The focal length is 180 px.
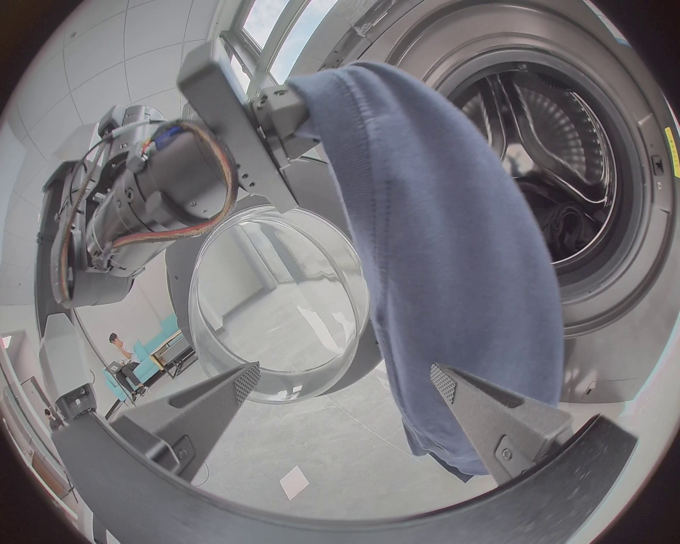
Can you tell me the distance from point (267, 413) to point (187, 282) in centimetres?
69.3

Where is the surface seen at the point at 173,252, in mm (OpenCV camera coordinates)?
(-282, -32, 244)

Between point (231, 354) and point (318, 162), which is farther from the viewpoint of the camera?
point (231, 354)

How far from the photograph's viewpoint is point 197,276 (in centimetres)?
25.9

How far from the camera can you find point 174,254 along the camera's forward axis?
0.245 m

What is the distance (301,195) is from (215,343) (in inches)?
11.54

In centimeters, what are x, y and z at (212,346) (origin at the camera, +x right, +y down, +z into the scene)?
(-22.6, 13.2, 27.0)

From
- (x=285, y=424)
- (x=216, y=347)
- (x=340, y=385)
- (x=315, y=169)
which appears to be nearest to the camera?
(x=315, y=169)

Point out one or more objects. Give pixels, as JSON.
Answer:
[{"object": "cloth", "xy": [447, 248]}]

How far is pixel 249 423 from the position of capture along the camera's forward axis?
0.588 meters

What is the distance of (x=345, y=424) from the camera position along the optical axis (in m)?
0.468

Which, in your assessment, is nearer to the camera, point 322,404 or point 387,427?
point 387,427

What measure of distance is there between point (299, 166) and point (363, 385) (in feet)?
2.170

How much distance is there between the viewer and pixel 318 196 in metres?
0.248

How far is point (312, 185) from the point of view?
243 millimetres

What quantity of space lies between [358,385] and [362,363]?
1.180 ft

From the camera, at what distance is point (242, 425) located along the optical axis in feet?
1.909

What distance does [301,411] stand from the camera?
58.6 cm
